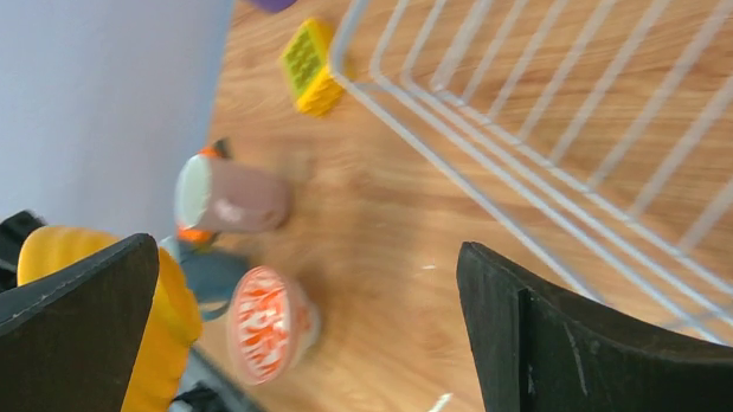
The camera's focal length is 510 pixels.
side-to-side offset of the pinkish cup @ [235, 198] from fingertips
Answer: left by 9.1 cm
In the approach direction, what's the distance between the fingertips and the pinkish cup @ [235, 198]?
Answer: 25.4 cm
